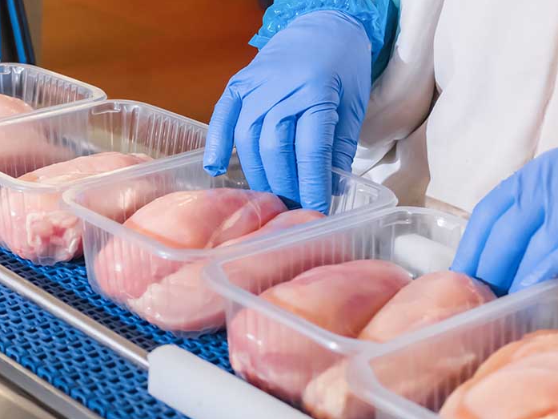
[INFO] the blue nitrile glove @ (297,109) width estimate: 10.3 cm
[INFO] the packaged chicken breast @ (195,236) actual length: 21.0 cm
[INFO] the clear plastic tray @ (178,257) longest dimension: 20.9 cm
